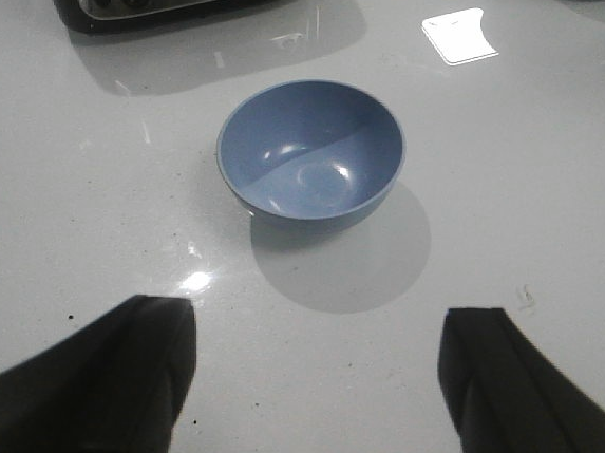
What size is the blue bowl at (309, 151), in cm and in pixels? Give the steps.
Real span ≈ 13.1 cm
Edge pixels: (218, 156), (402, 156)
Span in pixels = 402 - 218 = 184 px
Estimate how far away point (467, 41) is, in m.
0.521
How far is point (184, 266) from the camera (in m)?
0.377
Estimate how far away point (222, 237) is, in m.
0.392
